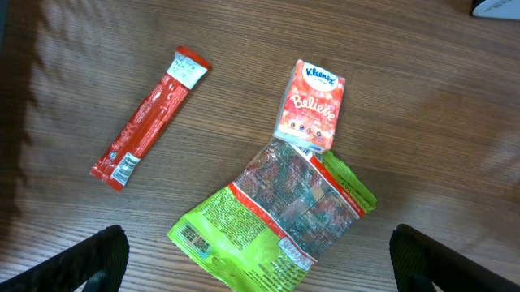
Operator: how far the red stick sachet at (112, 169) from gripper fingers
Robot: about 21.1 cm
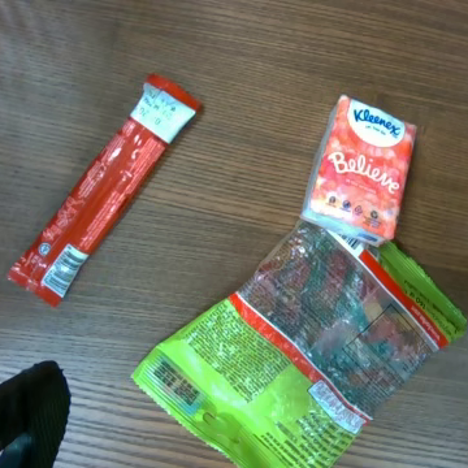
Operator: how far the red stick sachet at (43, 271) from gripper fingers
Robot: about 21.1 cm
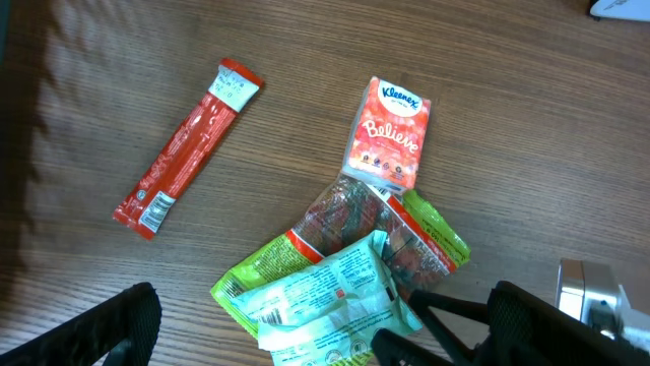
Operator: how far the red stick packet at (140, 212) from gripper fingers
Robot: about 21.1 cm
